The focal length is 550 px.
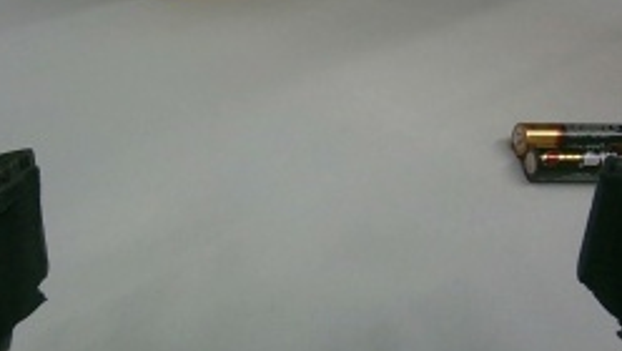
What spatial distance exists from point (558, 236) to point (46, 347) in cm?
18.6

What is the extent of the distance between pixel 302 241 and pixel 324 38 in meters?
0.140

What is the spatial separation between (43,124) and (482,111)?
20.5cm

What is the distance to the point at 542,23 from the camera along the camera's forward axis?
1.071 feet

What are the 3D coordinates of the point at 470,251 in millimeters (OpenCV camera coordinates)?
(58, 28, 208)

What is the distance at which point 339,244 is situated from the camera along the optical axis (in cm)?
20.6

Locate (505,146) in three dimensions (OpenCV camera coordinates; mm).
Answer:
(85, -13, 249)

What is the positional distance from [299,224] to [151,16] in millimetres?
171

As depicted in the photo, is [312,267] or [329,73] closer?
[312,267]

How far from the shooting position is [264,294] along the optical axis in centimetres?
18.9

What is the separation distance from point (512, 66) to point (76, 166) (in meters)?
0.223

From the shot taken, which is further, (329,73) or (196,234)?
(329,73)

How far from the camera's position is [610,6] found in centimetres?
34.5

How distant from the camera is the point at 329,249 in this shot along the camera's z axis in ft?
0.667

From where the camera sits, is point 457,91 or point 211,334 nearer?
point 211,334

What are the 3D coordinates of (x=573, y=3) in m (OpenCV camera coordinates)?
(0.161, -0.106, 0.346)

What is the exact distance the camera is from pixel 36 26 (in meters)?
0.292

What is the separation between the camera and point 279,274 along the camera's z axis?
0.194 meters

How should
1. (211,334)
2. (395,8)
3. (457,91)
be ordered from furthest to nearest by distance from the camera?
(395,8)
(457,91)
(211,334)

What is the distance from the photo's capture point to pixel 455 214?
220 millimetres

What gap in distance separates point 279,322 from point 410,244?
58 mm

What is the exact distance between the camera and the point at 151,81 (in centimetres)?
26.5

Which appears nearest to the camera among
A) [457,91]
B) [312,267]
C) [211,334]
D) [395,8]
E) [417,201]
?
[211,334]
